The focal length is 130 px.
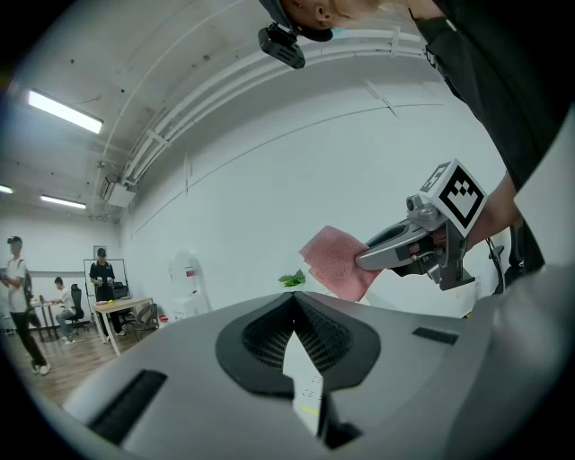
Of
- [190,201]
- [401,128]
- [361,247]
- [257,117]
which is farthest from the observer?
[190,201]

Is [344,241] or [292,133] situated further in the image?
[292,133]

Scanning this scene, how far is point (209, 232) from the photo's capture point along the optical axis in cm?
131.9

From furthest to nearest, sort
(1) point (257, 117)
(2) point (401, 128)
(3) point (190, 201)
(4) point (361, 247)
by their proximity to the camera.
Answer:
(3) point (190, 201)
(1) point (257, 117)
(2) point (401, 128)
(4) point (361, 247)

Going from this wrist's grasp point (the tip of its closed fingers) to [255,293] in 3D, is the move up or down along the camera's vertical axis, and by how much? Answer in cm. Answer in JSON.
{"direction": "down", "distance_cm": 51.9}

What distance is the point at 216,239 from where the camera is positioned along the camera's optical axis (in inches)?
50.40

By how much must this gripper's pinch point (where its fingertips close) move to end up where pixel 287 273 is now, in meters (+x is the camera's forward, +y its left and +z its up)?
(0.932, 0.018, -0.307)

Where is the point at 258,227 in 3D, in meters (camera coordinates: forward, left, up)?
(1.157, 0.268, 0.003)

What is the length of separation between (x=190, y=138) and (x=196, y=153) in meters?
0.493

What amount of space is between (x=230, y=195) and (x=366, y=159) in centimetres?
128.8

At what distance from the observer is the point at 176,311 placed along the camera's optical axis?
1.001 meters

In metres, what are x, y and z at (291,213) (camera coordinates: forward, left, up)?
(1.085, -0.019, 0.119)

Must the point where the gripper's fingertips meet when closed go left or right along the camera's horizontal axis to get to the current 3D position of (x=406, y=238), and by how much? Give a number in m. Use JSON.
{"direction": "right", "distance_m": 0.132}

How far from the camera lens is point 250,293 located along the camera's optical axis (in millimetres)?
1118

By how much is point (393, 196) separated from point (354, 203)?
1.039ft

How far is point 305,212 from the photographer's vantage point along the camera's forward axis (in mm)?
1056

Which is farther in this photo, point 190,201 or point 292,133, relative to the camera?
point 190,201

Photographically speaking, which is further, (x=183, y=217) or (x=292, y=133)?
(x=183, y=217)

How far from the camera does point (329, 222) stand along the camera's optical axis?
39.16 inches

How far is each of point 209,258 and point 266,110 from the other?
182.4cm

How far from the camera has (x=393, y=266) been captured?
14.4 centimetres

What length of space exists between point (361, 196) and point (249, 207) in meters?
0.951

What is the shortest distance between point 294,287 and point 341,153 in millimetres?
1162

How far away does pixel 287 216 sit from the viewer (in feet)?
3.587

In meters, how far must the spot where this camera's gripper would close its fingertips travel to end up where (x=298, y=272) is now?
0.935

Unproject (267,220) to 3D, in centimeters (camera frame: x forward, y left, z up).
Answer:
(114.0, 18.6, 6.4)

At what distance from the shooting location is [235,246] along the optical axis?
3.953 feet
